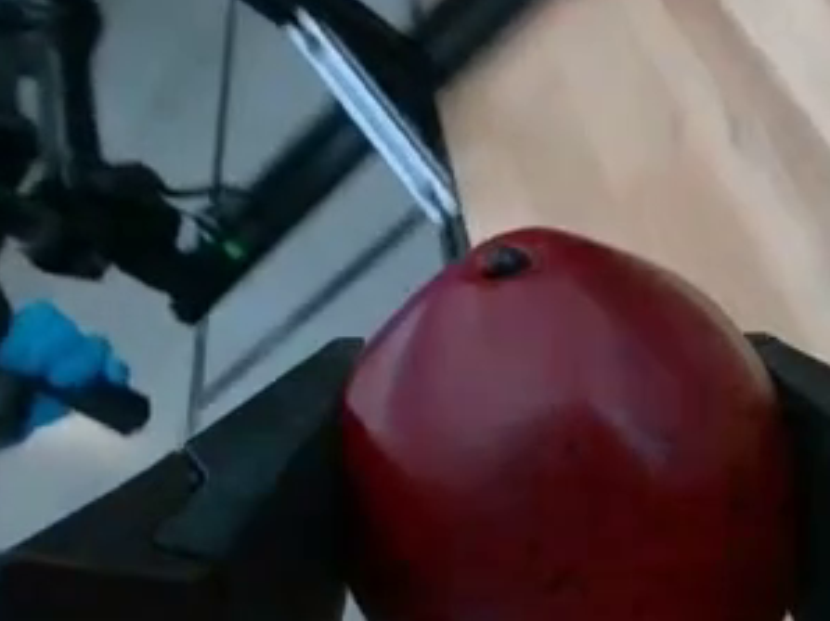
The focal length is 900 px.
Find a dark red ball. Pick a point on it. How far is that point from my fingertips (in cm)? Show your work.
Where the fingertips would meet: pixel (545, 372), depth ≈ 10.9 cm
Dark red ball: pixel (569, 452), depth ≈ 7.4 cm
Forward = object depth - fingertip depth = 7.4 - 10.9 = -3.5 cm
Right of the fingertips ≈ -0.1 cm
Down from the fingertips ≈ 0.1 cm
Total distance = sqrt(forward^2 + right^2 + down^2) = sqrt((-3.5)^2 + (-0.1)^2 + 0.1^2) = 3.5 cm
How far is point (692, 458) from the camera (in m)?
0.075
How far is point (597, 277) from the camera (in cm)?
8.4
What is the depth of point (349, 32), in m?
0.568
